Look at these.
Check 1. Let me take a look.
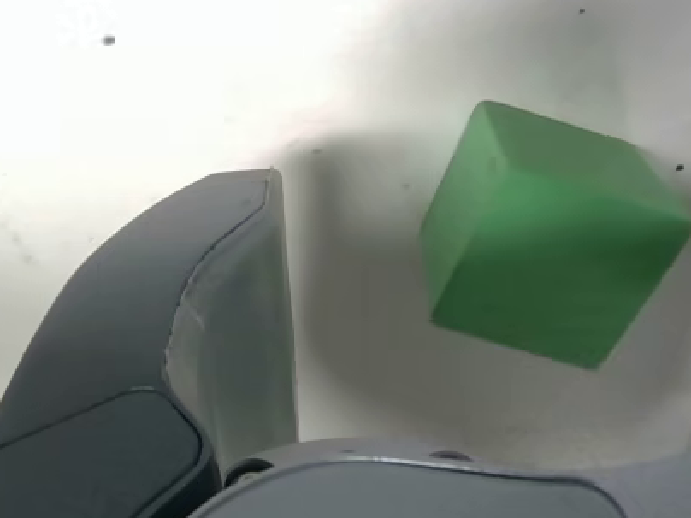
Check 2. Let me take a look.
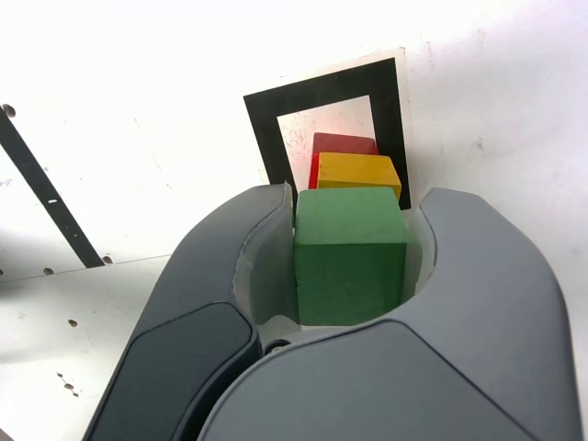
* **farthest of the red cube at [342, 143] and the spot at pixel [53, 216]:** the spot at pixel [53, 216]
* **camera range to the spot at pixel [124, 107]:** 246 millimetres
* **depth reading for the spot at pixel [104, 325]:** 364 millimetres
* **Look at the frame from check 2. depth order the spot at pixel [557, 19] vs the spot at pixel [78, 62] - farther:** the spot at pixel [78, 62]
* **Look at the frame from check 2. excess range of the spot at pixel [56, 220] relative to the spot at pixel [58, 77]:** 61 millimetres
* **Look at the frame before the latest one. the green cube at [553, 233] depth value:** 135 millimetres
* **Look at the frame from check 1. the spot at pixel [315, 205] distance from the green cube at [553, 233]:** 67 millimetres
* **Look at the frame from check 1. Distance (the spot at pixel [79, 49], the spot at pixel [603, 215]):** 125 millimetres
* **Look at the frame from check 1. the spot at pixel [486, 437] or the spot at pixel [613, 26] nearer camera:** the spot at pixel [613, 26]
